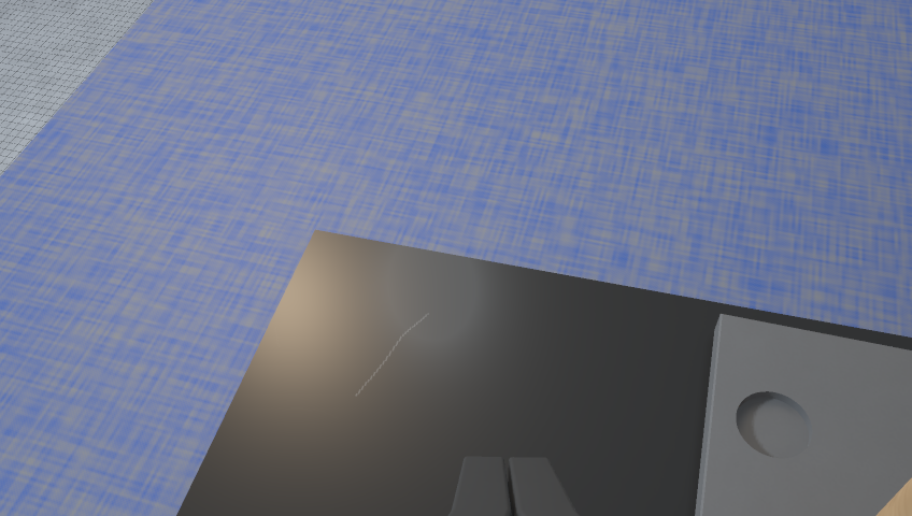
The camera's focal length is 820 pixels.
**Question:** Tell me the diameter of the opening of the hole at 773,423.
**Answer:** 19 millimeters

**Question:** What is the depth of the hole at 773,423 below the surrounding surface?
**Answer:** 3 millimeters

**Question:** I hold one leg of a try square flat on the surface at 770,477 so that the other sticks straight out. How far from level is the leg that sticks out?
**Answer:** 90°

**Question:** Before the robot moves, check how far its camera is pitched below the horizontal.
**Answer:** 51°

